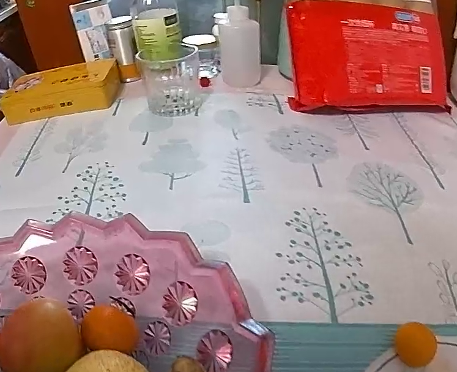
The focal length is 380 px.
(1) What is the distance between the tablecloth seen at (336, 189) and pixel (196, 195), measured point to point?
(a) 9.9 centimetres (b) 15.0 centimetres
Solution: (b) 15.0 centimetres
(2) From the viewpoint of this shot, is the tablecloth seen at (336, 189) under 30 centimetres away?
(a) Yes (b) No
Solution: (b) No
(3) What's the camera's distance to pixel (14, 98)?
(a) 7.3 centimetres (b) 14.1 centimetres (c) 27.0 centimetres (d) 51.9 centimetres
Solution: (d) 51.9 centimetres
